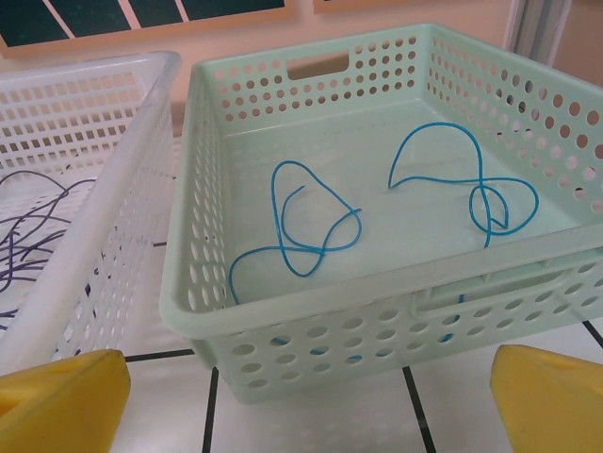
Going 760 millimeters along the direction the fingers point: short of the teal basket seen at column 334, row 106 still?

no

Going 600 millimeters along the direction the fingers point: short of the white basket seen at column 70, row 117 still?

no

What move in the plane normal to the approach direction makes the tool tip face the white basket seen at column 70, row 117 head-on?

left by 217 millimeters, up by 14 millimeters

So is the teal basket seen at column 334, row 106 left of the fingers, or right of them?

right

Gripper vs the teal basket seen at column 334, row 106 in the camera picture: move up or move down to point straight at it?

up

